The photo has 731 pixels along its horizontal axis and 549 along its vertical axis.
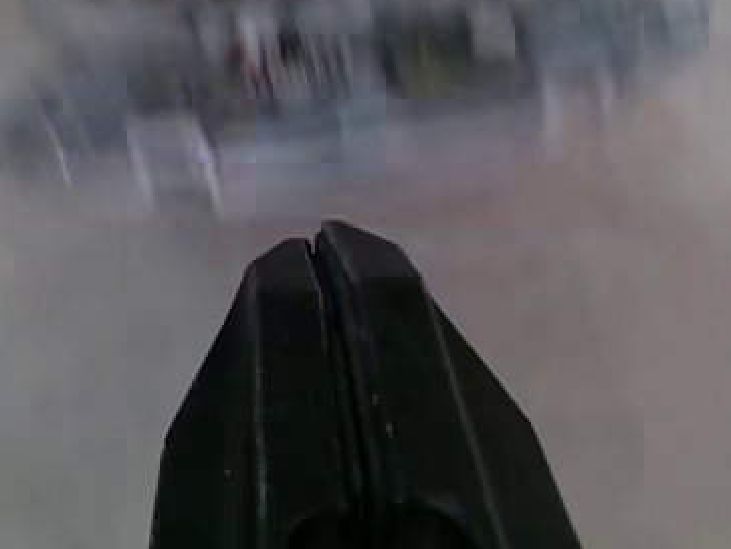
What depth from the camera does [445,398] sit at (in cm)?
6.8

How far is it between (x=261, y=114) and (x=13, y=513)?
0.076 m

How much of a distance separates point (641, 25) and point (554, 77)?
23 mm

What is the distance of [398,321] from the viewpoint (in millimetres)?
73

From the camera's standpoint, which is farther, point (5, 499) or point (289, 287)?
point (5, 499)

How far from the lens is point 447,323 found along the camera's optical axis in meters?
0.078

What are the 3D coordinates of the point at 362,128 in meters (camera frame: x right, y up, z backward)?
(-0.001, 0.024, -0.131)

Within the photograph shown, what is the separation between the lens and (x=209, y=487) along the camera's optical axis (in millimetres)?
62

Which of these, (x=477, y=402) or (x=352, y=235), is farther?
(x=352, y=235)

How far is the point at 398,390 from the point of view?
0.221 feet

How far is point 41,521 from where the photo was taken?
126 mm

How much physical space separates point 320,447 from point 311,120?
0.076m

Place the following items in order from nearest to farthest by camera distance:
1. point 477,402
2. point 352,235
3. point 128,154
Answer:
point 477,402, point 352,235, point 128,154

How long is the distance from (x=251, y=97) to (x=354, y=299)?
2.53 inches

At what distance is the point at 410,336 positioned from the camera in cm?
7.2

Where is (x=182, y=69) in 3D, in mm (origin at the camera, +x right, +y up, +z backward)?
(-31, 35, -131)

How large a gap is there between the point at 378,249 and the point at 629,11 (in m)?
0.090

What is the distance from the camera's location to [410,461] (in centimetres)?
6.3

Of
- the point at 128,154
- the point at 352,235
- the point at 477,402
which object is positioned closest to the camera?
the point at 477,402

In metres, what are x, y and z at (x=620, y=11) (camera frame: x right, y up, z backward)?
(0.046, 0.048, -0.149)

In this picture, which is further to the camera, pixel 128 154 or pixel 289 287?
pixel 128 154

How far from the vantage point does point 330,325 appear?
2.93 inches

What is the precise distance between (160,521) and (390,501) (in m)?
0.018
